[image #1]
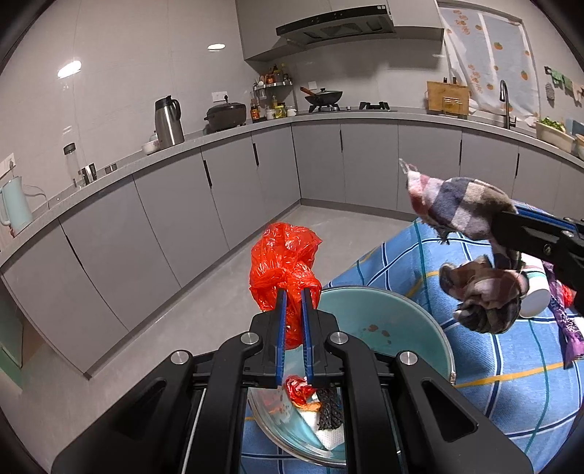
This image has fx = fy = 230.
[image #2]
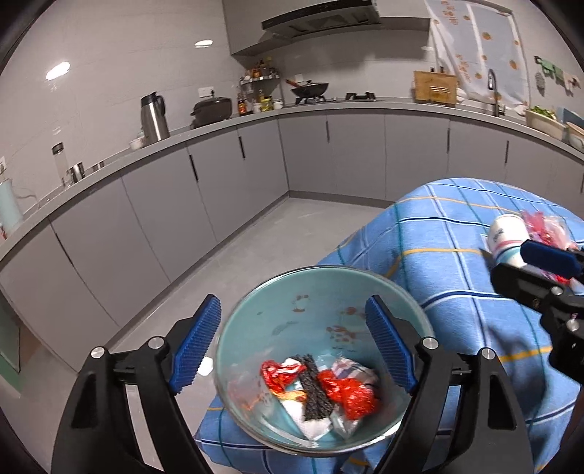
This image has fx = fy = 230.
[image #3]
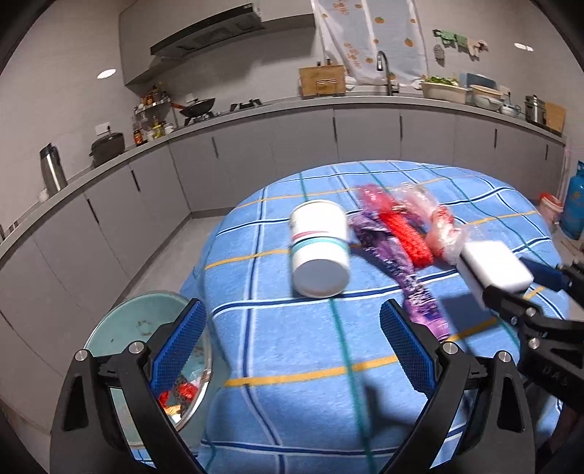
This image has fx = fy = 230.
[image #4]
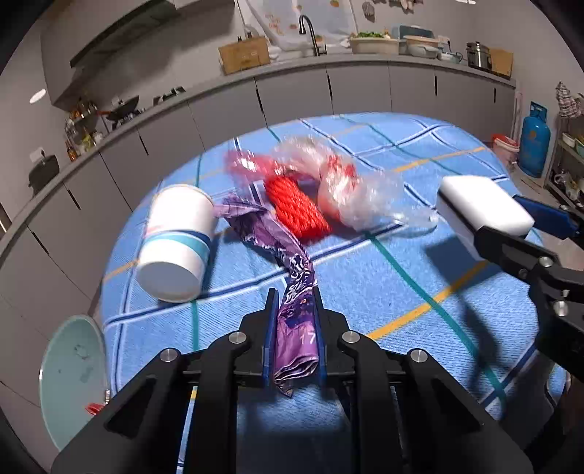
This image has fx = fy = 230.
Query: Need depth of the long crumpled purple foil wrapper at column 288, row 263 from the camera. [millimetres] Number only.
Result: 163
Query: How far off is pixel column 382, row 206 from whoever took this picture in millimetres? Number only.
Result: 164
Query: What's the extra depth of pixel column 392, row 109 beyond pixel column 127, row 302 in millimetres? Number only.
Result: 1071
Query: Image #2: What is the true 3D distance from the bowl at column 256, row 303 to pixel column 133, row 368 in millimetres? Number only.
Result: 214
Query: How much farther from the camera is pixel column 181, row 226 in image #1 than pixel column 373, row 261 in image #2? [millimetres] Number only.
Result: 716
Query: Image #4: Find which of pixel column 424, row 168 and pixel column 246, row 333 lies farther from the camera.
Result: pixel column 424, row 168
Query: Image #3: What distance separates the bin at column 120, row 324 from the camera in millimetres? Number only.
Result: 254
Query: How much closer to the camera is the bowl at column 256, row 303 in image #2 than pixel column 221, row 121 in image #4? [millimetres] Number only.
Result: 931
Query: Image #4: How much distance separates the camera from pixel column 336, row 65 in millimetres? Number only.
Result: 1032
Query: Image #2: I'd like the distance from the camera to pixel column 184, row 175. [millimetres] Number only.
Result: 1043
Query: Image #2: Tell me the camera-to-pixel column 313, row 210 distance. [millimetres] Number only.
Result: 1712
